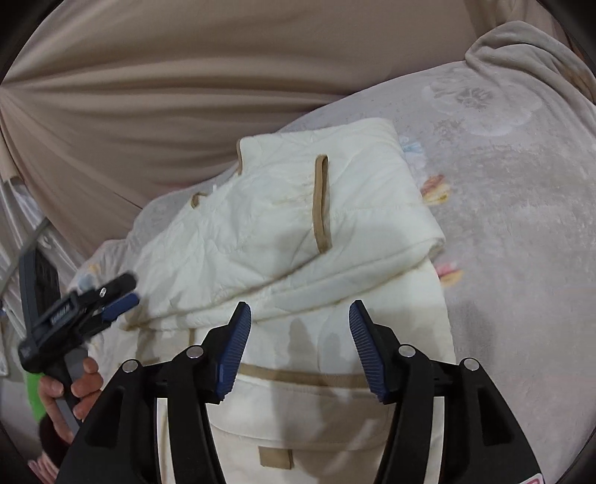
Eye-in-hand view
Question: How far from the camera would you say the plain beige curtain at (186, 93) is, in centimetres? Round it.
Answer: approximately 32 cm

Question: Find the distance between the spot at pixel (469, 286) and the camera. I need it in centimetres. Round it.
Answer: approximately 14 cm

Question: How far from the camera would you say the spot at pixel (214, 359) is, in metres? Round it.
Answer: approximately 0.07 m

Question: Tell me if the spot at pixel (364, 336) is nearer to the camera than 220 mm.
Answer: yes

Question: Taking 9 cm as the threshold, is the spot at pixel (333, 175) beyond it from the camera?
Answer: yes

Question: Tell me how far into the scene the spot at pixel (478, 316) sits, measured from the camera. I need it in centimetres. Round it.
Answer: approximately 12 cm

